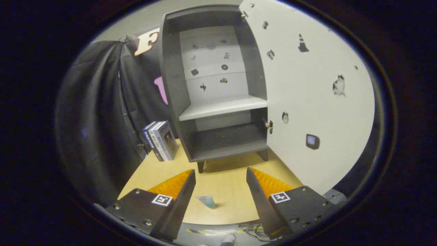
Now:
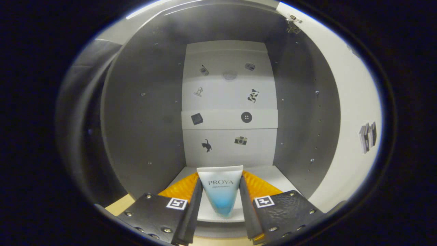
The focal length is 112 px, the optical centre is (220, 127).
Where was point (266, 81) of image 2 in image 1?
[234, 47]
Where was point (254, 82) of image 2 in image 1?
[226, 49]
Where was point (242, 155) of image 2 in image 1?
[226, 89]
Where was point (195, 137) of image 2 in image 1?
[194, 83]
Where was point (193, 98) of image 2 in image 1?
[190, 62]
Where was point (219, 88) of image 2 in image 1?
[205, 54]
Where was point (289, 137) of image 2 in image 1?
[252, 75]
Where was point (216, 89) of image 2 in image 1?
[203, 55]
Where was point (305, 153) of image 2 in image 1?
[259, 78]
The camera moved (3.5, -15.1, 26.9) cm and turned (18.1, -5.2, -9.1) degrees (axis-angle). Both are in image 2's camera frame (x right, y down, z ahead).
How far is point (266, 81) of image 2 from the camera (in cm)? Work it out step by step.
Match in image 1: (234, 47)
Lens distortion: too large to triangulate
Estimated depth: about 39.4 cm
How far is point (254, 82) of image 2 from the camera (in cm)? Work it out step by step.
Match in image 1: (226, 49)
Lens distortion: too large to triangulate
Estimated depth: about 39.7 cm
